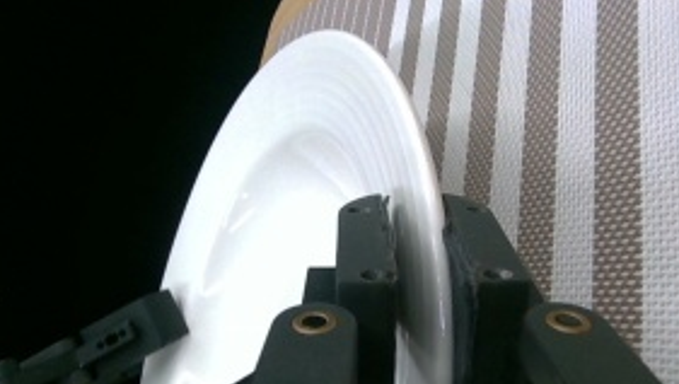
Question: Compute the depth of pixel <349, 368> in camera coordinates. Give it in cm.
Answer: 6.1

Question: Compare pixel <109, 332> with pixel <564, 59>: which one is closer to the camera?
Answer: pixel <564, 59>

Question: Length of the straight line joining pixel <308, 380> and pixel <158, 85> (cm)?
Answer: 97.5

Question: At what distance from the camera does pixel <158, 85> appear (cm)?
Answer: 95.8

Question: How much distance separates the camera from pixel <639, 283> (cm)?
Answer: 10.8

